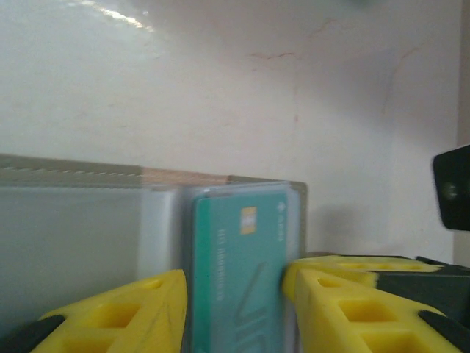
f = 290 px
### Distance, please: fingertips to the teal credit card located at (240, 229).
1.2 inches.

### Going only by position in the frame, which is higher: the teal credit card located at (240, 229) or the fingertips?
The teal credit card located at (240, 229).

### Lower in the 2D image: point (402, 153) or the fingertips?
The fingertips.

